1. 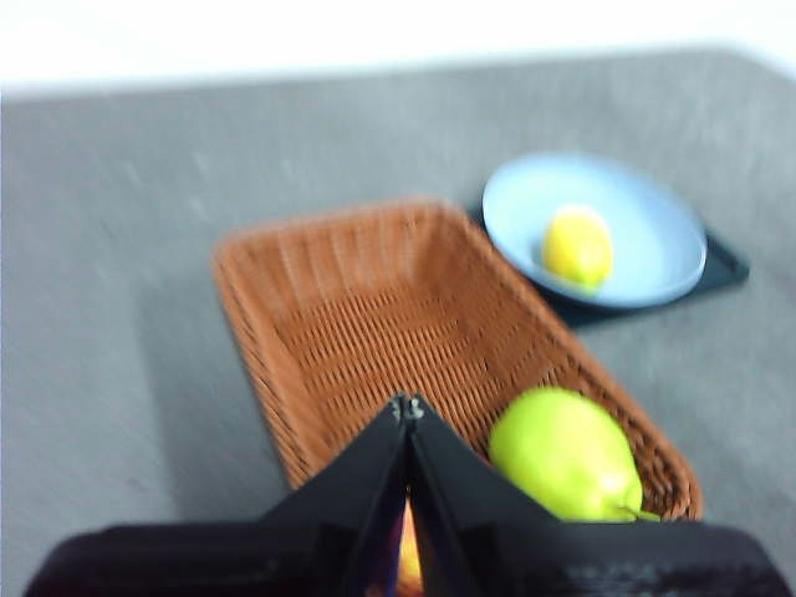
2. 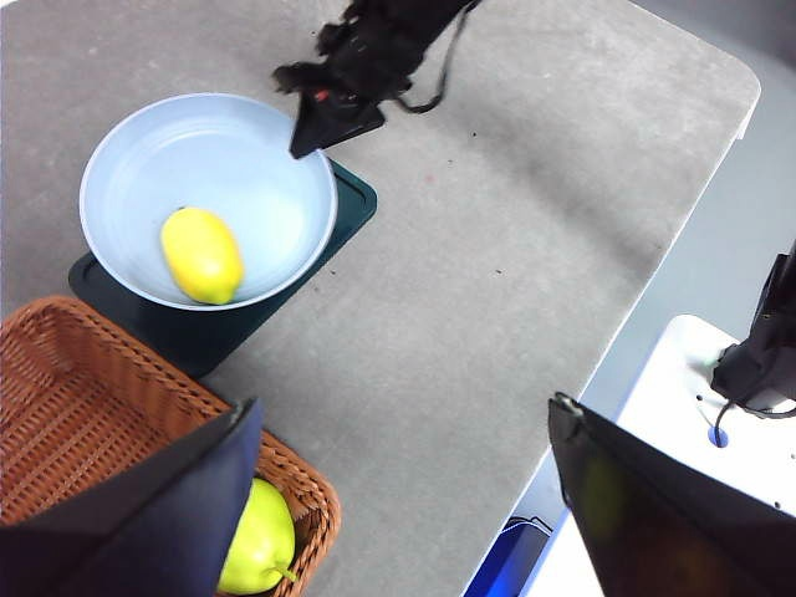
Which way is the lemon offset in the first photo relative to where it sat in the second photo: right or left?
right

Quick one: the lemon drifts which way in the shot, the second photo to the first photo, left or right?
right

